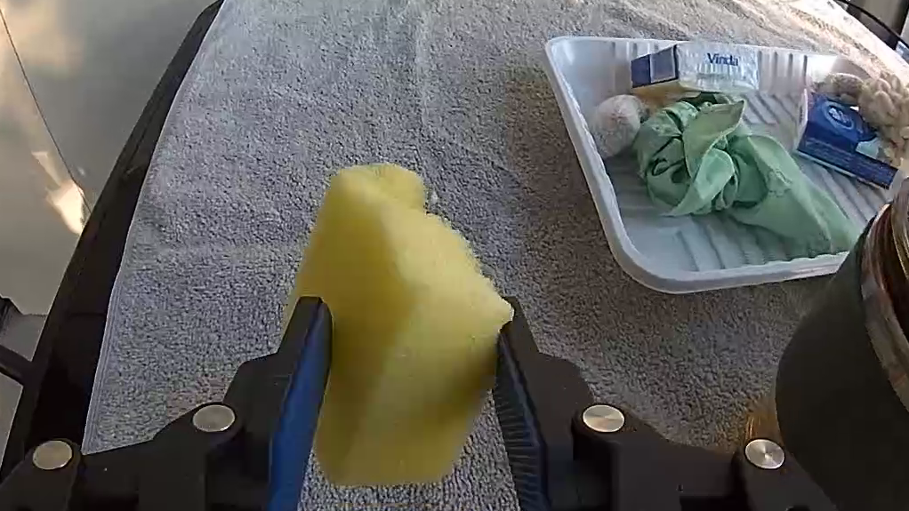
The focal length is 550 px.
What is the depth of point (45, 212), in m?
0.803
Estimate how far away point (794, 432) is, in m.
0.116
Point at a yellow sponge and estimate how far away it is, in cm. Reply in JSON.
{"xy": [411, 303], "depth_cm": 10.0}
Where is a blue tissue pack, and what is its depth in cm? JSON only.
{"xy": [836, 139], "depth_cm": 25.2}
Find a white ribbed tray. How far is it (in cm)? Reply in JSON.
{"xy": [708, 238], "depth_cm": 23.3}
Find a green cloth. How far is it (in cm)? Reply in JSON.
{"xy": [698, 163], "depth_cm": 21.0}
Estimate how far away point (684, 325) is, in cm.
20.1
